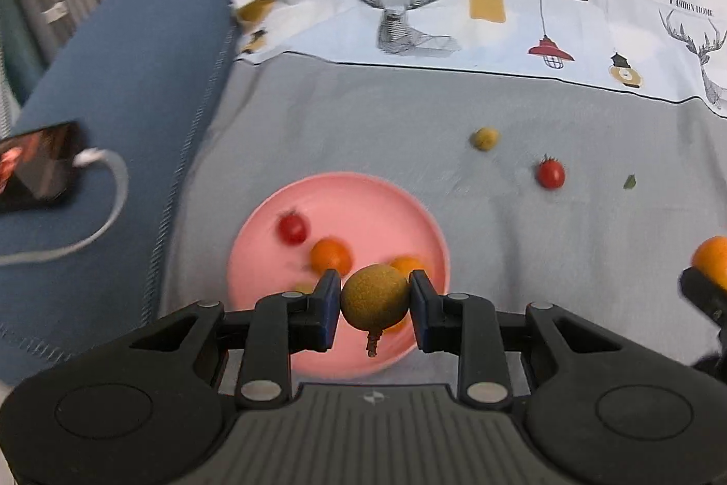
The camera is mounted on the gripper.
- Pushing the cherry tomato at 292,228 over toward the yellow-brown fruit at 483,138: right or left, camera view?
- right
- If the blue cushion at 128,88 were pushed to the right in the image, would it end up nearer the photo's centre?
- yes
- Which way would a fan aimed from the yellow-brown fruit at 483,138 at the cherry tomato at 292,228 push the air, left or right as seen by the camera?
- left
